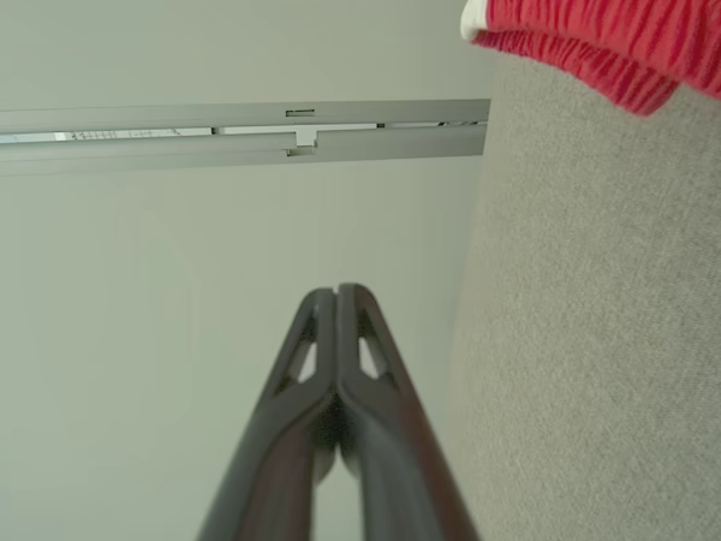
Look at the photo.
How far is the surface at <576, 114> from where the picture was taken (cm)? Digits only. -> 26
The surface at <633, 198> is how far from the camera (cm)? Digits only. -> 23
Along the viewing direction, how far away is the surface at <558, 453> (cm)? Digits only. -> 30
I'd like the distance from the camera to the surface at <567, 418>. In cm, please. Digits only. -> 29
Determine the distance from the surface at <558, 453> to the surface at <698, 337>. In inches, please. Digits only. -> 5
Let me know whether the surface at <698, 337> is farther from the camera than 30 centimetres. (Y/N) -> N
